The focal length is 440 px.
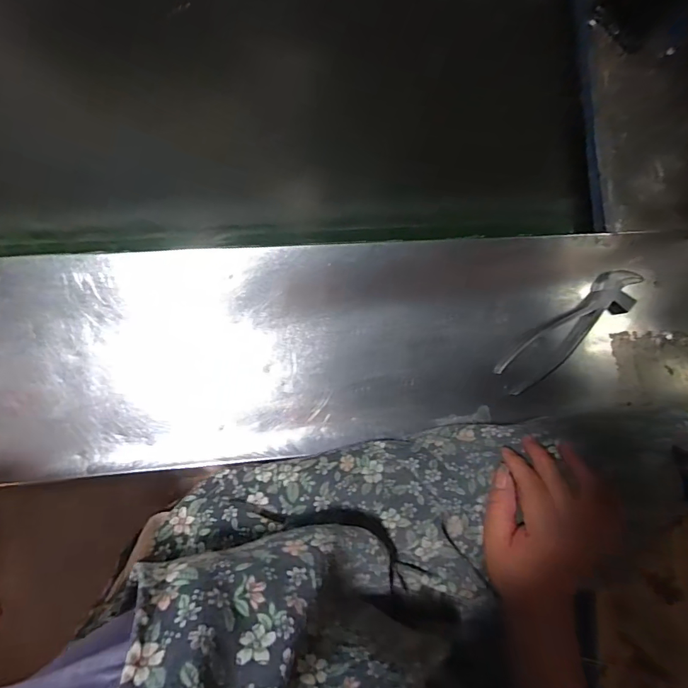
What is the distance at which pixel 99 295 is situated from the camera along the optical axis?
437 mm

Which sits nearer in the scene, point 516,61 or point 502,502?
point 502,502

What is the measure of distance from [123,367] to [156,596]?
0.889ft

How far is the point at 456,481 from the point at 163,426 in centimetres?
29.8

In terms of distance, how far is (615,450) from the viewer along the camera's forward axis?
479 mm

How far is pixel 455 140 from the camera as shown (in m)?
0.711

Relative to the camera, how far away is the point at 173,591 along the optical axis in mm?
238

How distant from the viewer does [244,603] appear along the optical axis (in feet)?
0.768

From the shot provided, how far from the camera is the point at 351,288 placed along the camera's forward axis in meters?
0.469

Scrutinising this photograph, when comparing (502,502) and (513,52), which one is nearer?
(502,502)

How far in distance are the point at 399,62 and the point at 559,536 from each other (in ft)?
2.477

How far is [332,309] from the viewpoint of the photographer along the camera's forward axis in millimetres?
471

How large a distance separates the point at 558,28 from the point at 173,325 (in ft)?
2.054

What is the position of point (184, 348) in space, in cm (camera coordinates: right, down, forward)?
(-16.9, 0.4, 46.4)

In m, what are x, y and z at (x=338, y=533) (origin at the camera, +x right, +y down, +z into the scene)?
(-0.004, 0.136, 0.314)

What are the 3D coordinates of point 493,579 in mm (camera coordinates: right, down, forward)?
(124, 196, 364)

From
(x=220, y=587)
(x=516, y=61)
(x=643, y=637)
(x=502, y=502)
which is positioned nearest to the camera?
(x=220, y=587)

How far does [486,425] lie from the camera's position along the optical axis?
0.428 metres

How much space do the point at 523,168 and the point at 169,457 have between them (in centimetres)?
58.9

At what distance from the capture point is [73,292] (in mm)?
431

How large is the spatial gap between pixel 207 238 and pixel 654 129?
539 millimetres

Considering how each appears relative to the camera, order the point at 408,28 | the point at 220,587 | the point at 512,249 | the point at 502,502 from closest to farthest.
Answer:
1. the point at 220,587
2. the point at 502,502
3. the point at 512,249
4. the point at 408,28

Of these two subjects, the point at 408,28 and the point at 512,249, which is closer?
the point at 512,249
